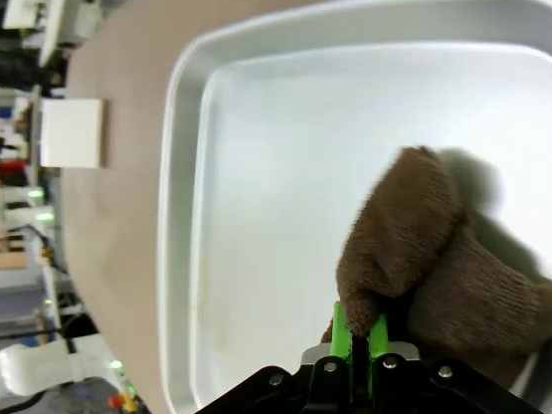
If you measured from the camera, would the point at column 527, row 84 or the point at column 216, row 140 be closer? The point at column 527, row 84
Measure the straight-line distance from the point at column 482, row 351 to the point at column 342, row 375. About 6 centimeters
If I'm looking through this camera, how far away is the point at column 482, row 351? About 10 centimeters
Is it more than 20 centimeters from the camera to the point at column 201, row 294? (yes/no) Yes
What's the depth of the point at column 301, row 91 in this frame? About 20 centimeters
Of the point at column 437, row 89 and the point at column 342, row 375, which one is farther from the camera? The point at column 437, row 89
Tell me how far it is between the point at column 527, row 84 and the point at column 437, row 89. About 4 centimeters
